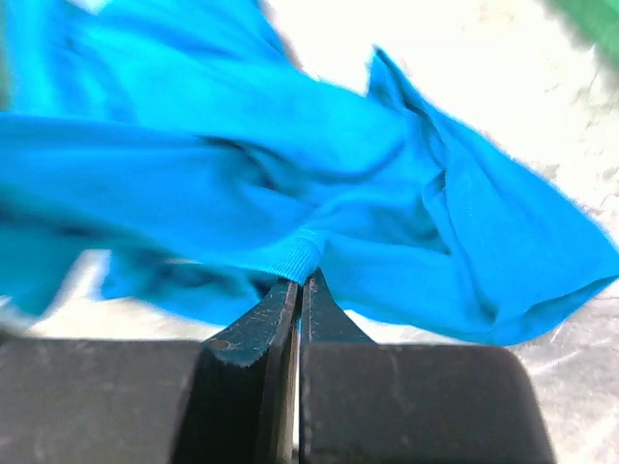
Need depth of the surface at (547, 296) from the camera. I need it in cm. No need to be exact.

20

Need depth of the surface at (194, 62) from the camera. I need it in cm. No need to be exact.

23

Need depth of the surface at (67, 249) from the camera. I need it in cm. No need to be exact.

18

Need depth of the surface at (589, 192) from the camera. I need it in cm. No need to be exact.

22

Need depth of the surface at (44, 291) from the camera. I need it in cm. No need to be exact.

18

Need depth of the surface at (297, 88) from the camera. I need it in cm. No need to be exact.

23

